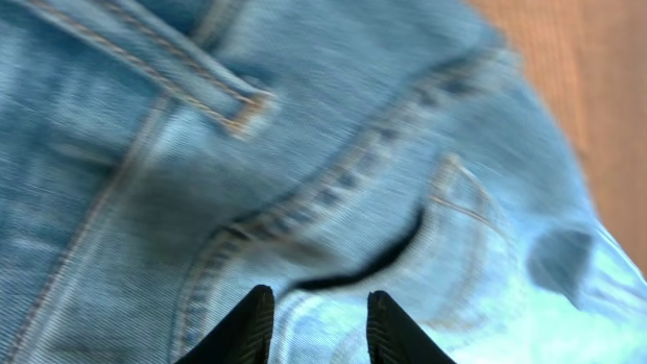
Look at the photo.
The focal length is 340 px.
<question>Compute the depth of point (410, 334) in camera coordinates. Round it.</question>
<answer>0.07 metres</answer>
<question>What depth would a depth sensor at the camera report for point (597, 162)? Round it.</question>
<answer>0.31 metres</answer>
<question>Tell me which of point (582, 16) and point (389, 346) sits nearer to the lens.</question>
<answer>point (389, 346)</answer>
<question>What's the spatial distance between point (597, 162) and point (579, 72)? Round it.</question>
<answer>0.10 metres</answer>
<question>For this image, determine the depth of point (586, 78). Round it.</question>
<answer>0.26 metres</answer>
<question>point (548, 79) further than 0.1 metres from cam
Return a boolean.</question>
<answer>true</answer>
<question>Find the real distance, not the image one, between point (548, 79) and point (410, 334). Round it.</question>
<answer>0.25 metres</answer>
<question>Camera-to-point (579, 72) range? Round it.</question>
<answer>0.26 metres</answer>
